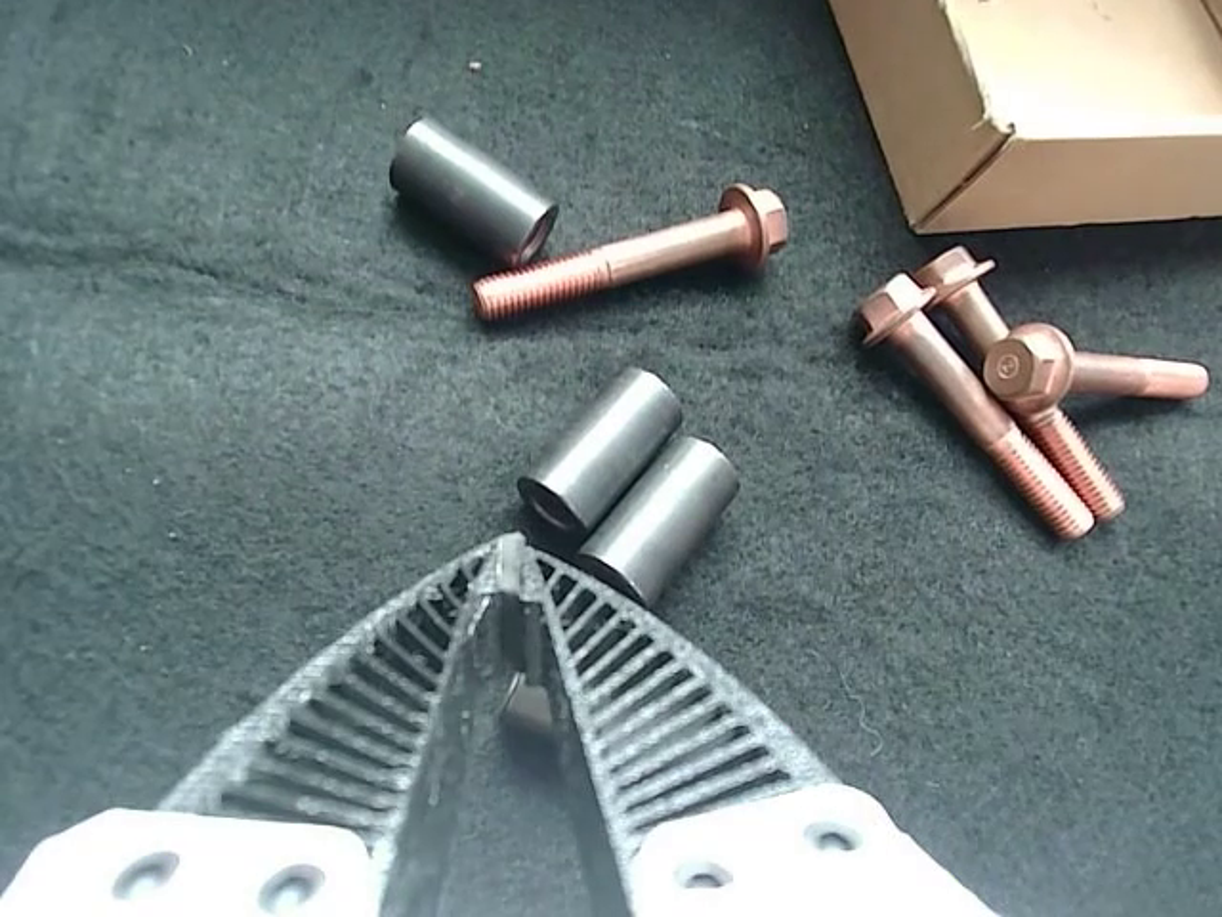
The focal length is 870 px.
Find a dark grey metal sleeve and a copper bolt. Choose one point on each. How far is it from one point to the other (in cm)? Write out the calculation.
Dark grey metal sleeve: at (440, 170), depth ≈ 18.2 cm
Copper bolt: at (749, 228), depth ≈ 19.9 cm
Difference across the image ≈ 6.8 cm
Depth difference = 19.9 - 18.2 = 1.7 cm
Straight-line distance = sqrt(difference across the image^2 + depth difference^2) = sqrt(6.8^2 + 1.7^2) = 7.0 cm
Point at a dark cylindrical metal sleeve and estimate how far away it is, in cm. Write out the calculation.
Position in the image: (673, 507)
Opposite edges: (629, 491), (698, 545)
Size in pixels = sqrt((698 - 629)^2 + (545 - 491)^2) = 88 px
Physical size ≈ 1.8 cm
Depth = focal length * physical size / size in pixels = 870 * 1.8 / 88 = 17.8 cm
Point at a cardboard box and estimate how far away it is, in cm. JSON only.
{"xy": [1020, 148], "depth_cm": 19.1}
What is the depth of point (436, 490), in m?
0.169
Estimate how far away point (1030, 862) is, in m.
0.173
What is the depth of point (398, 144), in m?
0.193
